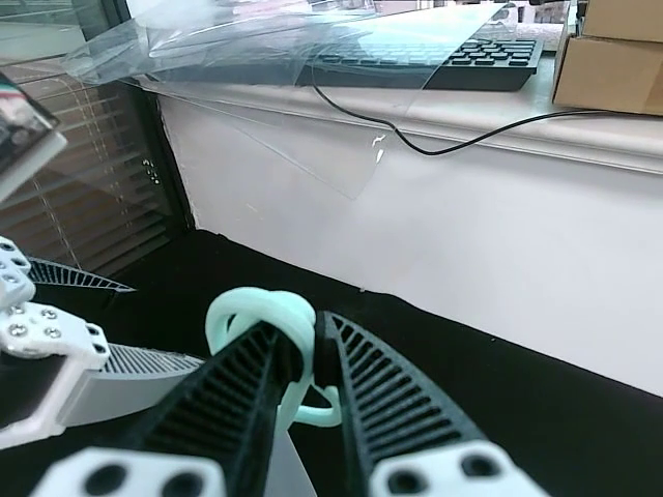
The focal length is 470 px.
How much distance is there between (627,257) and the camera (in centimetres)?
40.0

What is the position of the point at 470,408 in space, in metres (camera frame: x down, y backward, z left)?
(0.170, -0.481, -0.147)

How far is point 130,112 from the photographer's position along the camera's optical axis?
2.324ft

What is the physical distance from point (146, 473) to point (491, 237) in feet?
1.468

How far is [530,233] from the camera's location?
44.4 centimetres

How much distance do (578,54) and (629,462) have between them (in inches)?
13.85

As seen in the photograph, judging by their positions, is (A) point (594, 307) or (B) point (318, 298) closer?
(A) point (594, 307)

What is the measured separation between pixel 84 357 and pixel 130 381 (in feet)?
0.084

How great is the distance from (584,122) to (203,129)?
488 millimetres

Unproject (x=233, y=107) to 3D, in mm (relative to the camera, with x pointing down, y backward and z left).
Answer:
(-167, -587, 116)

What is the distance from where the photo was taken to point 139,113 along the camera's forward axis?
0.720 m

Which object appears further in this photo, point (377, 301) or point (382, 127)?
point (377, 301)

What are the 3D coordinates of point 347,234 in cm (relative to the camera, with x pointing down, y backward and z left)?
(-0.9, -60.1, -2.7)

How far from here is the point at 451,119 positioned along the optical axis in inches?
15.65

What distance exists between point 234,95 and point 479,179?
11.60 inches

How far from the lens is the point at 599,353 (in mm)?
476

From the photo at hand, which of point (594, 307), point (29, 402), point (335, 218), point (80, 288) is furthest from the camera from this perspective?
point (335, 218)

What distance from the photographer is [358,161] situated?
0.517m

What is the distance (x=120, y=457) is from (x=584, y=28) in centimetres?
34.4

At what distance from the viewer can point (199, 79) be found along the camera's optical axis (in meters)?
0.533

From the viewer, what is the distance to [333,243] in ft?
2.060

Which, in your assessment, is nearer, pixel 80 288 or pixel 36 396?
pixel 36 396

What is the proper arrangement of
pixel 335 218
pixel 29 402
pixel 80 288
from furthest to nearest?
pixel 335 218 > pixel 80 288 > pixel 29 402
